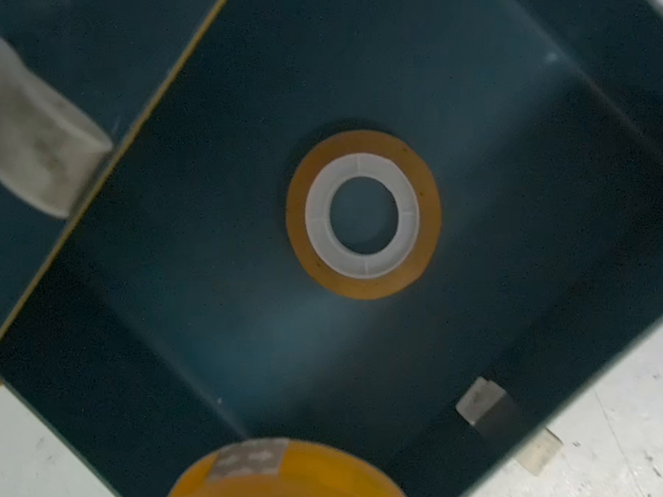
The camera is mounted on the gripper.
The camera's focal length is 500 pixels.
measured depth of the spot at pixel (338,338) (millimeters) ... 185
the spot at pixel (195,490) observed depth (millimeters) ... 78
the spot at pixel (487,201) depth (millimeters) ... 166
the spot at pixel (196,152) depth from viewpoint (millimeters) ... 190
closer to camera (the spot at pixel (615,251) vs the spot at pixel (291,189)) ... spot at pixel (615,251)
the spot at pixel (196,152) to the spot at pixel (338,338) straight line (millimeters) ... 83
viewer distance to the spot at pixel (306,12) (millimeters) ... 174
distance between the spot at pixel (487,201) and the spot at pixel (195,490) (millimeters) ... 125
